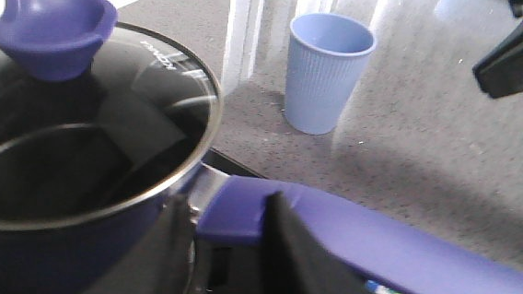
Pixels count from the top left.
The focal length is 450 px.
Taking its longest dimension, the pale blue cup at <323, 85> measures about twelve centimetres.
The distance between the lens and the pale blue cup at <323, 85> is forty-two centimetres.
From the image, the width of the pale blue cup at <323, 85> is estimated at seven centimetres.
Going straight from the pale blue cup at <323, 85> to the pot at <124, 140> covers twenty-four centimetres.
